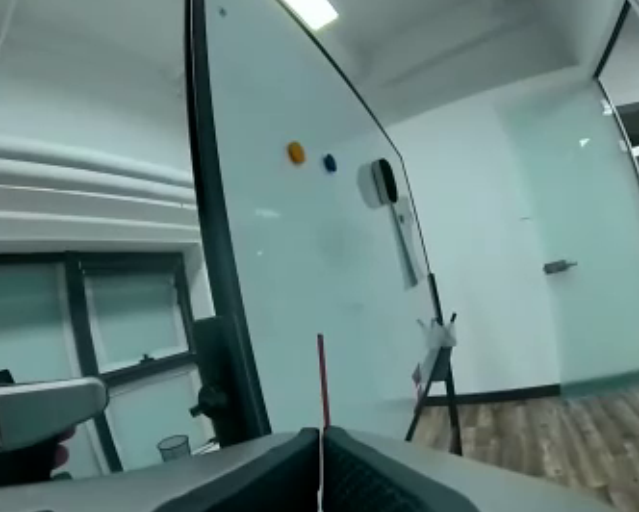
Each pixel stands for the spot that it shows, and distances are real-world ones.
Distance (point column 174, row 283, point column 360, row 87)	2.68 m.
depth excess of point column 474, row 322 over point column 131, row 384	0.32 m.
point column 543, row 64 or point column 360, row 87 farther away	Point column 360, row 87.
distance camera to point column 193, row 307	2.36 m.
